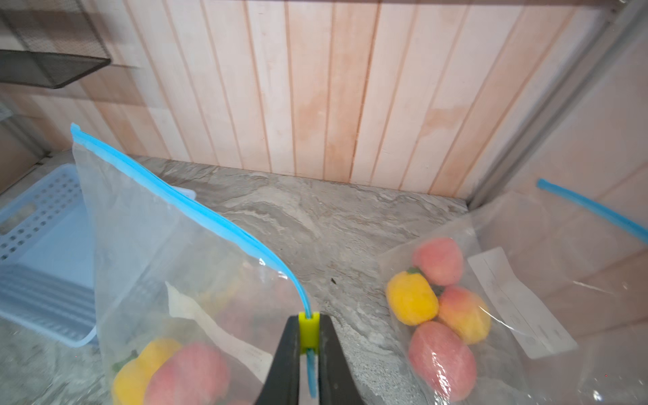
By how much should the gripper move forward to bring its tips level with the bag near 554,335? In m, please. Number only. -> 0.126
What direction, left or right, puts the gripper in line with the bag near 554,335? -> right
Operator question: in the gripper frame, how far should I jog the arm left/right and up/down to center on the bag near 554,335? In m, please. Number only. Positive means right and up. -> 0.309, -0.185
